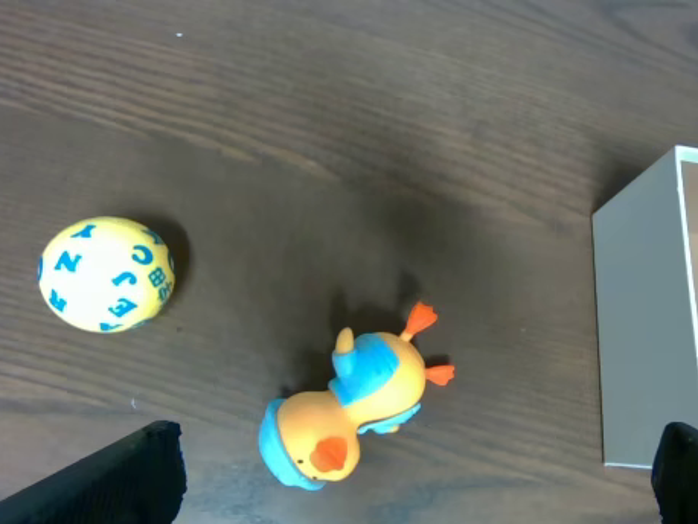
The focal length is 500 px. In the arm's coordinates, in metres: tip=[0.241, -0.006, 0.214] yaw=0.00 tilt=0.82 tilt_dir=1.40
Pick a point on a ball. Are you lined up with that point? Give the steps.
Ball: pixel (105, 274)
Going straight down, the gripper lands at: (347, 452)
Gap right in the picture ≈ -0.130 m
Gap up in the picture ≈ 0.084 m
Picture right, in the arm's axes = (cos(yaw), sin(yaw)) = (cos(0.00), sin(0.00)) = (1.000, 0.000)
Picture up, in the arm's axes = (-sin(yaw), cos(yaw)) = (0.000, 1.000)
Move = gap right * picture right + gap up * picture up = -0.130 * (1.000, 0.000) + 0.084 * (0.000, 1.000) = (-0.130, 0.084) m
Target = tip + move = (0.241, -0.006) + (-0.130, 0.084) = (0.111, 0.078) m
Distance to move = sqrt((-0.130)^2 + 0.084^2) = 0.155 m
Lined up (within 0.02 m)? 0.155 >= 0.02, so no
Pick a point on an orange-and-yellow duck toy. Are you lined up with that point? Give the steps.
Orange-and-yellow duck toy: pixel (314, 421)
Going straight down, the gripper lands at: (347, 452)
Gap right in the picture ≈ -0.019 m
Gap up in the picture ≈ 0.015 m
Picture right, in the arm's axes = (cos(yaw), sin(yaw)) = (cos(0.00), sin(0.00)) = (1.000, 0.000)
Picture up, in the arm's axes = (-sin(yaw), cos(yaw)) = (0.000, 1.000)
Move = gap right * picture right + gap up * picture up = -0.019 * (1.000, 0.000) + 0.015 * (0.000, 1.000) = (-0.019, 0.015) m
Target = tip + move = (0.241, -0.006) + (-0.019, 0.015) = (0.222, 0.009) m
Distance to move = sqrt((-0.019)^2 + 0.015^2) = 0.024 m
Lined up (within 0.02 m)? 0.024 >= 0.02, so no
